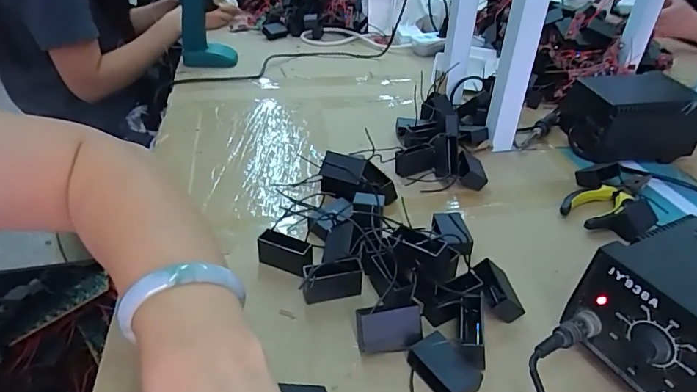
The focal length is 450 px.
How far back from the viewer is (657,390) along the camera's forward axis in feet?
0.97

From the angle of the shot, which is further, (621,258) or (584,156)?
(584,156)

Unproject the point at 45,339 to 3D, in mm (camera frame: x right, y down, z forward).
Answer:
(-495, 234, 775)

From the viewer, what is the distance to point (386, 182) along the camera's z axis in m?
0.48

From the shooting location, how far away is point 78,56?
890 millimetres

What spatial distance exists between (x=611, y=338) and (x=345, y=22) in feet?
2.79

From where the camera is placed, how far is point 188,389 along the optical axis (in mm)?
194

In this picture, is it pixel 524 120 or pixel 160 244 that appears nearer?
pixel 160 244

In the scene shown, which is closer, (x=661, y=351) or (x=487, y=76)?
(x=661, y=351)

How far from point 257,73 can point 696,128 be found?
67.5 cm

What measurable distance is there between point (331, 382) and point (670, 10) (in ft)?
3.82

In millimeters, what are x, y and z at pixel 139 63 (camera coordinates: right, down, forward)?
(-438, -280, 973)

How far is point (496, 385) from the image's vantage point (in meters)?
0.33

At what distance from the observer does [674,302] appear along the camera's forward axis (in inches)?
10.78

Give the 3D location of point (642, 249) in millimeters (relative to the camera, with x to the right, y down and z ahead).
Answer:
(213, 38, 314)

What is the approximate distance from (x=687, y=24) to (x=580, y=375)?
3.544 feet

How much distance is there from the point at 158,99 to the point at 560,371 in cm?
66.0

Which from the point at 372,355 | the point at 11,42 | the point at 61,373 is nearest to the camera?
the point at 372,355

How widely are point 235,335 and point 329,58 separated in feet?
2.50

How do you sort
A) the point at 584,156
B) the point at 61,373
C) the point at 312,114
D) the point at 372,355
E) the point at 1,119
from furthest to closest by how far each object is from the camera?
the point at 61,373 → the point at 312,114 → the point at 584,156 → the point at 372,355 → the point at 1,119

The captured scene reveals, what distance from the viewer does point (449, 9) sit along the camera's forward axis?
3.254 feet

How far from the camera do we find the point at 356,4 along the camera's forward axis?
1.01 m

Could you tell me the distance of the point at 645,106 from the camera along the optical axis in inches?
21.28
